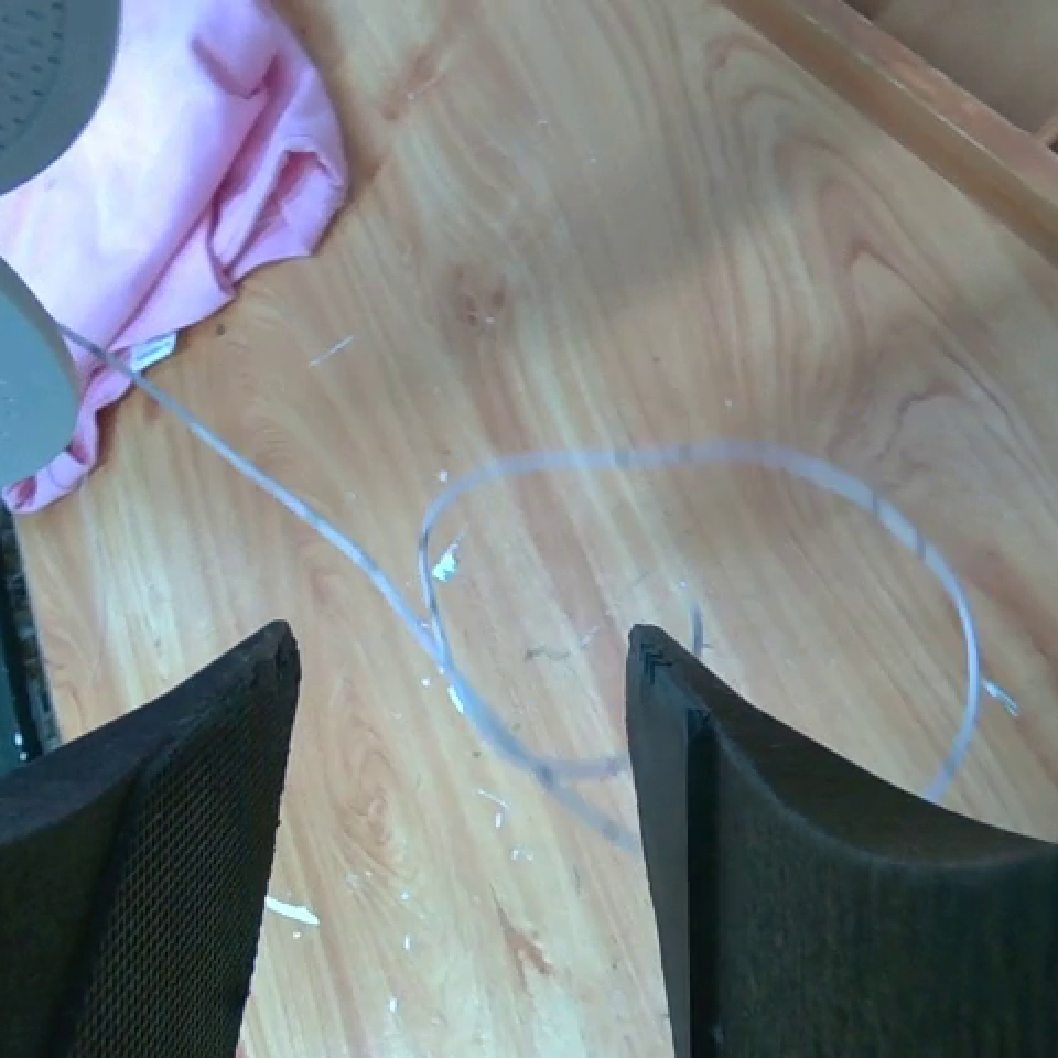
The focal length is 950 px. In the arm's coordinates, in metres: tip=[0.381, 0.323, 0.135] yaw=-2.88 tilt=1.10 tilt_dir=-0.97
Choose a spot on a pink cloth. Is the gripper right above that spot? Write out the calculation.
Pink cloth: at (190, 192)
Where the gripper would land: (729, 648)
Error right in the image ≈ -0.195 m
Error up in the image ≈ 0.170 m
Image right, in the arm's axes = (cos(yaw), sin(yaw)) = (cos(-2.88), sin(-2.88)) = (-0.966, -0.259)
Image up, in the arm's axes = (-sin(yaw), cos(yaw)) = (0.259, -0.966)
Move = error right * image right + error up * image up = -0.195 * (-0.966, -0.259) + 0.170 * (0.259, -0.966) = (0.232, -0.114) m
Goal = tip + move = (0.381, 0.323) + (0.232, -0.114) = (0.613, 0.209) m
Distance to move = sqrt(0.232^2 + (-0.114)^2) = 0.258 m
Lined up (within 0.02 m)? 0.258 >= 0.02, so no
